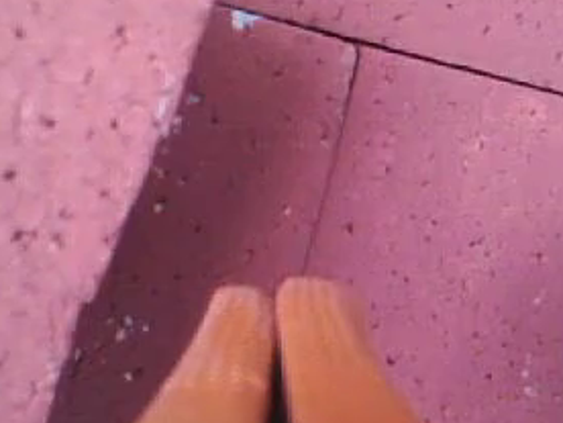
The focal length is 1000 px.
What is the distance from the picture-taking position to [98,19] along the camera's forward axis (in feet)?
0.432

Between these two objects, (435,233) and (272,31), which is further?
(435,233)

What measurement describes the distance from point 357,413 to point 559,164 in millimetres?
142

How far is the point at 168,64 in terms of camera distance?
0.446ft

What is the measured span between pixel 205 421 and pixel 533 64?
5.70 inches

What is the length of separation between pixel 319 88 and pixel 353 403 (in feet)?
0.370

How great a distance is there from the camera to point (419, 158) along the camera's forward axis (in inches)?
8.17

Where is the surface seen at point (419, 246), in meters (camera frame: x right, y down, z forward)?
(0.029, 0.007, 0.213)

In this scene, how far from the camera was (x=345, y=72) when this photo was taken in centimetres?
19.7

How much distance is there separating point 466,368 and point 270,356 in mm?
134

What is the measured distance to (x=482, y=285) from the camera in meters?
0.220

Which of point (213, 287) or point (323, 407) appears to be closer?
point (323, 407)

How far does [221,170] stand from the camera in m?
0.195

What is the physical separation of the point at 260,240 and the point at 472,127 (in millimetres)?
50

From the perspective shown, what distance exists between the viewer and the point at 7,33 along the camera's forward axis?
0.129m

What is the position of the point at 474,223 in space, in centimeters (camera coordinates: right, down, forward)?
(4.1, 0.2, 21.5)

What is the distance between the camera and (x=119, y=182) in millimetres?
139

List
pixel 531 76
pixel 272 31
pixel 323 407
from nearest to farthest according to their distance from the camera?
pixel 323 407 < pixel 272 31 < pixel 531 76

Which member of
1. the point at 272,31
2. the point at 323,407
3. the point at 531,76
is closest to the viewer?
the point at 323,407

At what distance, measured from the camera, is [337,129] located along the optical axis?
0.655ft

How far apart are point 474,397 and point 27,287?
0.121 meters

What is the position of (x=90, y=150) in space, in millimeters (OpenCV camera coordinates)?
(-26, -8, 136)
